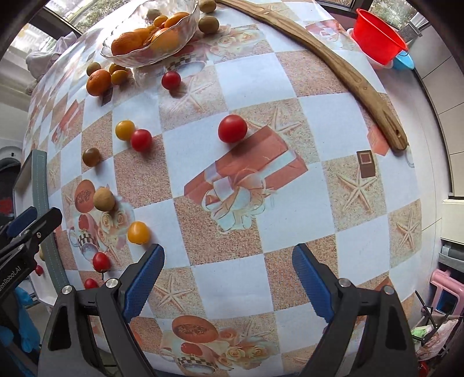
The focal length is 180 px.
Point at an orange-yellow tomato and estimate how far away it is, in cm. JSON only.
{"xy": [138, 232], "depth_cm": 14.3}
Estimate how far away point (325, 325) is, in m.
0.131
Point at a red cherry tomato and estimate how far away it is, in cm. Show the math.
Pixel: (232, 128)
Edges: (218, 124), (246, 133)
Apparent size = sqrt((246 - 218)^2 + (133 - 124)^2) = 29 px
Actual size ≈ 2.2 cm
Depth = focal length * actual size / apparent size = 180 * 2.2 / 29 = 13.7 cm
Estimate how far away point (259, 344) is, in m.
0.140
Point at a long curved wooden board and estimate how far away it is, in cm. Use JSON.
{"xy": [333, 64], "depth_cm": 11.8}
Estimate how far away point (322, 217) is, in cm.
13.5
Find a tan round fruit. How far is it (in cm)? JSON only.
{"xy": [103, 199], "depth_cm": 14.6}
